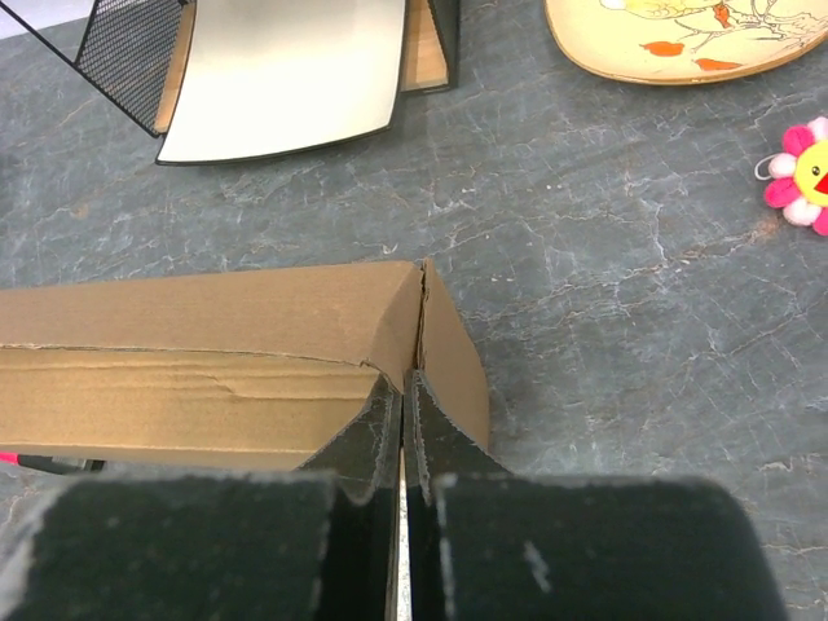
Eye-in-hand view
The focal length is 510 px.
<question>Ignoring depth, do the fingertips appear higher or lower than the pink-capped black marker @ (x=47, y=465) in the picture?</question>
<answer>Higher.</answer>
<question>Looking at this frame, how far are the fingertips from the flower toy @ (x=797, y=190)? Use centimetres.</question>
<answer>28.2 centimetres.</answer>
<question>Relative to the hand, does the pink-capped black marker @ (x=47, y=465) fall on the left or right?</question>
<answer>Left.</answer>
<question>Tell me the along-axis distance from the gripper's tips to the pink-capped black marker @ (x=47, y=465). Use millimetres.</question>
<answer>84 millimetres.</answer>
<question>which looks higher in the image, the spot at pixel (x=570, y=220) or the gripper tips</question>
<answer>The spot at pixel (x=570, y=220).</answer>
